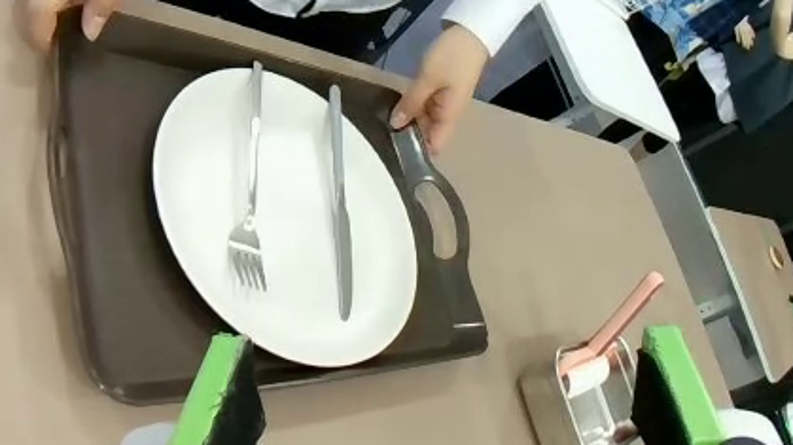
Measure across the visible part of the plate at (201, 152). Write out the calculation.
Physical size ~ 25.3 cm
Edges: (171, 105), (399, 333)
Size in the image = sqrt((399 - 171)**2 + (333 - 105)**2) = 322 px
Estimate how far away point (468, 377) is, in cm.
62.4
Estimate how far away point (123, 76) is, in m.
0.481
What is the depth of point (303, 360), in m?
0.457
